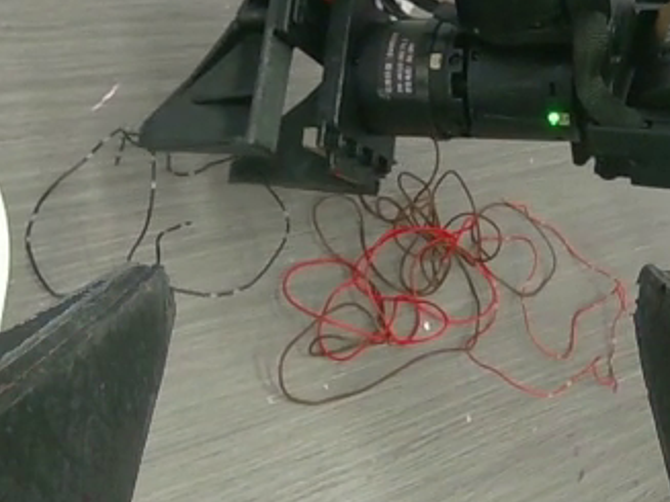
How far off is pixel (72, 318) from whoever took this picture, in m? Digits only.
0.117
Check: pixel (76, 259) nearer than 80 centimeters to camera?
Yes
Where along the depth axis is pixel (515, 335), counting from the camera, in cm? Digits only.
53.6
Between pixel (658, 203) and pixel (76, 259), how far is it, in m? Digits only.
0.450
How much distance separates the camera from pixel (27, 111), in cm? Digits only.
46.3
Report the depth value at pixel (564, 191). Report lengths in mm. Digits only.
603
